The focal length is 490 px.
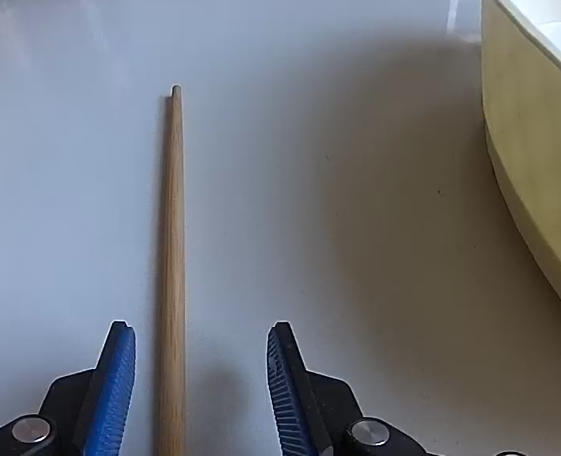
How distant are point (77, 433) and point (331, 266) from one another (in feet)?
0.35

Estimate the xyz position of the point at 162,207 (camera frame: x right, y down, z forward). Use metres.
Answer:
(-0.045, -0.008, 0.183)

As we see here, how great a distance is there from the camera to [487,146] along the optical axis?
189 millimetres

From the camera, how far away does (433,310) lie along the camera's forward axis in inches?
5.91

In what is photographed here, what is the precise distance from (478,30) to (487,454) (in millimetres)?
257

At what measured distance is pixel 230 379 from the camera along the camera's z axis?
137mm

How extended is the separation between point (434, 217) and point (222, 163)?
87 millimetres

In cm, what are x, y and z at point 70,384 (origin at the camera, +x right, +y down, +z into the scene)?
(-4.2, 3.2, 8.8)

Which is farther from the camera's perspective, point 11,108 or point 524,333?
point 11,108

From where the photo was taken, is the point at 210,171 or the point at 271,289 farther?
the point at 210,171

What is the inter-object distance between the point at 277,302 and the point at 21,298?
9.1 centimetres

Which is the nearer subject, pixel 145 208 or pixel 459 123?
pixel 145 208

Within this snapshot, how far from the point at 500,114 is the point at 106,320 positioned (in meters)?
0.15

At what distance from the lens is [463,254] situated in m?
0.16

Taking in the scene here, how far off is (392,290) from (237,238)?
57 mm

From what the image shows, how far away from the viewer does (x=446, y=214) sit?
177 millimetres

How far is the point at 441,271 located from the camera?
160 mm

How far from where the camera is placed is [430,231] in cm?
17.2

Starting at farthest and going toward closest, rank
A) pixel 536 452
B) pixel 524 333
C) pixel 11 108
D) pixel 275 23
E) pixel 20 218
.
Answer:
1. pixel 275 23
2. pixel 11 108
3. pixel 20 218
4. pixel 524 333
5. pixel 536 452

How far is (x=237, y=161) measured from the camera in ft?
0.65

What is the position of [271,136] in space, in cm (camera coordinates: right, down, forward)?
(-0.3, -4.0, 20.9)

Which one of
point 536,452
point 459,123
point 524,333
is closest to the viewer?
point 536,452

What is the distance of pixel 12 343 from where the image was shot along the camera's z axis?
0.14m
